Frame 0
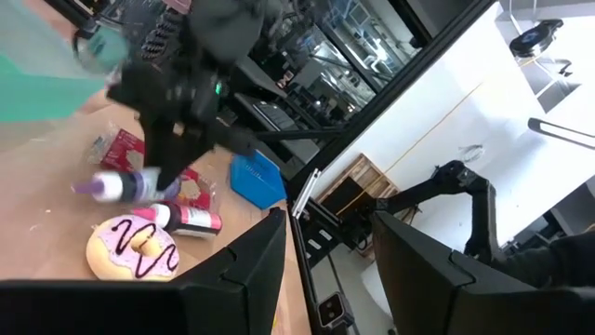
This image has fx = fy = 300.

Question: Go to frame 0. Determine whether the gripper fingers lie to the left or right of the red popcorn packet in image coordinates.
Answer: right

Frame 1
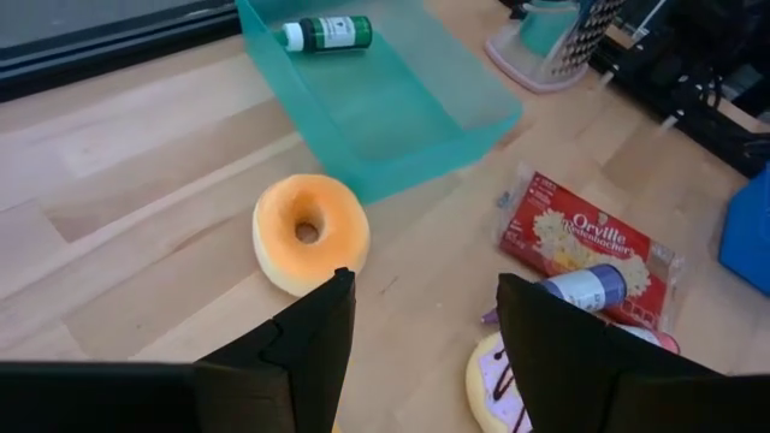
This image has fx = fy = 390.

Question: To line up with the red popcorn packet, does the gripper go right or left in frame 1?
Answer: right

